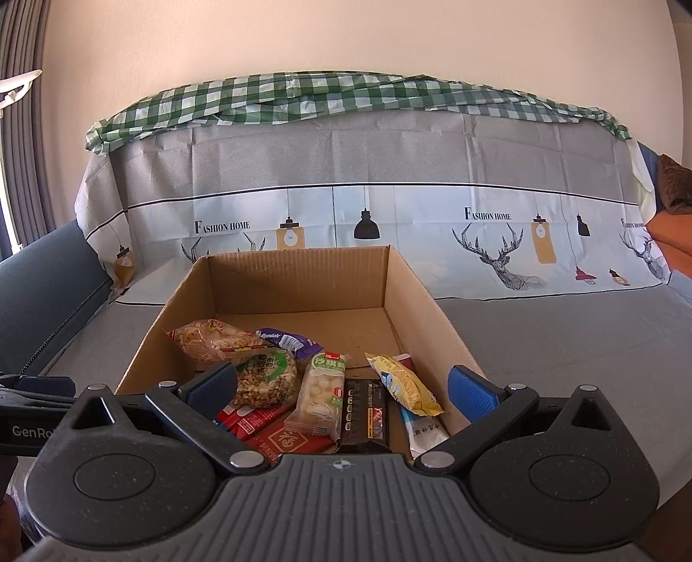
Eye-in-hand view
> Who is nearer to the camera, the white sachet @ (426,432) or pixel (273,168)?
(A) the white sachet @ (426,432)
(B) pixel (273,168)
A
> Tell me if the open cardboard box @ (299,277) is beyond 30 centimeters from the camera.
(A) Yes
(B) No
A
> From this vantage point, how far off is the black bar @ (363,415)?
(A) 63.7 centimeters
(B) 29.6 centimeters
B
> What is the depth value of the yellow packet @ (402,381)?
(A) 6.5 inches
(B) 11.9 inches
B
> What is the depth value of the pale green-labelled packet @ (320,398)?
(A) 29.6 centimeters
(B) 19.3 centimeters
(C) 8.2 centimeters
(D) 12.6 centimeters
A
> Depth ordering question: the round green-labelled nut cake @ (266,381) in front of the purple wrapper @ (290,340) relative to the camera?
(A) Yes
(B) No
A
